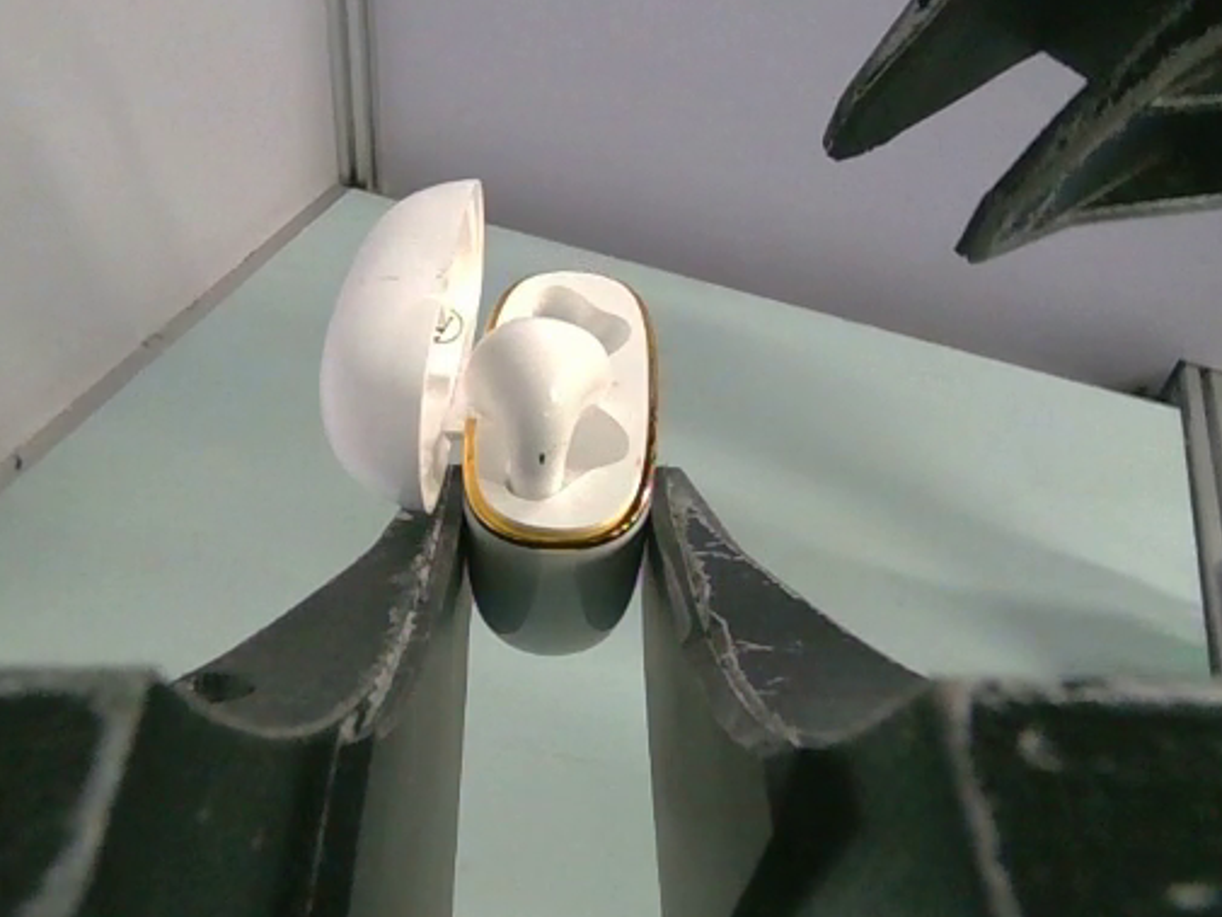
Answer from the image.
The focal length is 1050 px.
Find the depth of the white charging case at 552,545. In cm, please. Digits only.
11.5
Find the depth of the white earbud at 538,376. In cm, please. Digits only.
11.8
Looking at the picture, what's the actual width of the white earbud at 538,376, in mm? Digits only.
15
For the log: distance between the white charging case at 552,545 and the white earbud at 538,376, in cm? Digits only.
1.9
